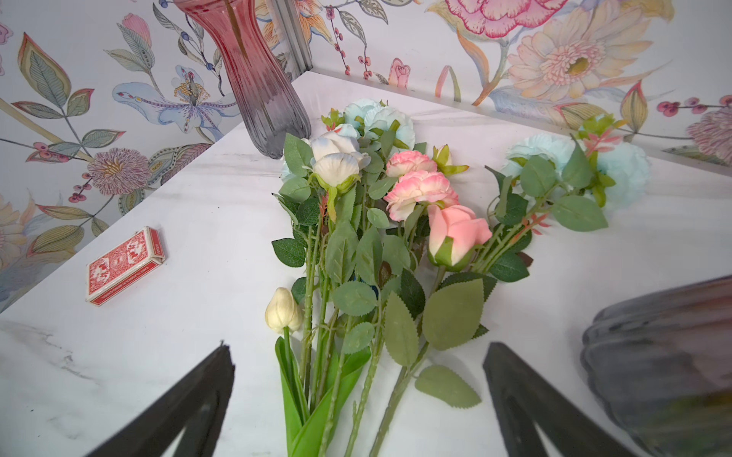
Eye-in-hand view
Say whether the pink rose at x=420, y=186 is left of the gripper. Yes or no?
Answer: No
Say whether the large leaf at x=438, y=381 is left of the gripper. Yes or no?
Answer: No
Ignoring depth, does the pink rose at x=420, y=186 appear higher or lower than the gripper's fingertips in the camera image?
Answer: Higher
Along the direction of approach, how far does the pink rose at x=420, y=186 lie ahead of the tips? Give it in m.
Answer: About 0.182 meters
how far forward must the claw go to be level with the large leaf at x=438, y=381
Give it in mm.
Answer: About 72 millimeters
